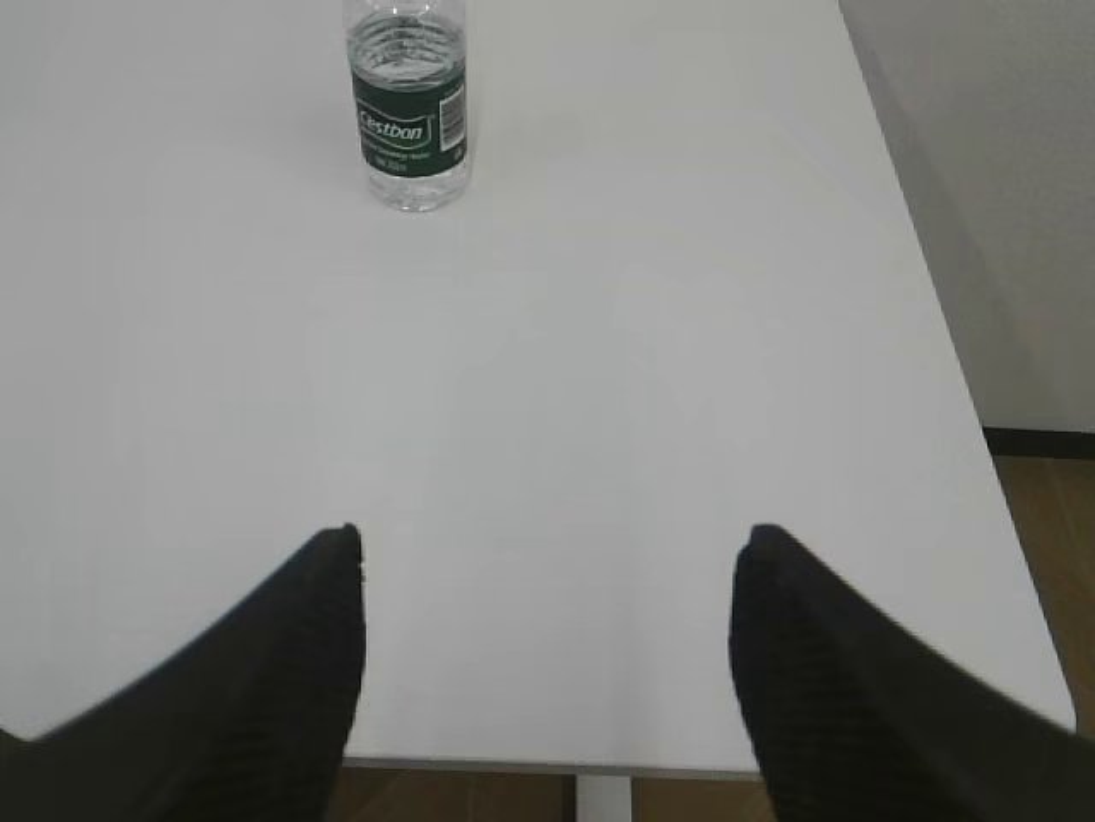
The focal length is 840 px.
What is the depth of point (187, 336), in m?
0.398
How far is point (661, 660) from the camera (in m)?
0.322
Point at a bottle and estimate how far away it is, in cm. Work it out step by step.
Pixel: (404, 43)
Edge pixels: (357, 106), (465, 103)
Size in the image = √((465 - 357)² + (106 - 103)²) = 108 px
True size ≈ 5.3 cm
Distance = focal length × true size / size in the image = 840 × 5.3 / 108 = 41.2 cm
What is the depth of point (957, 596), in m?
0.345
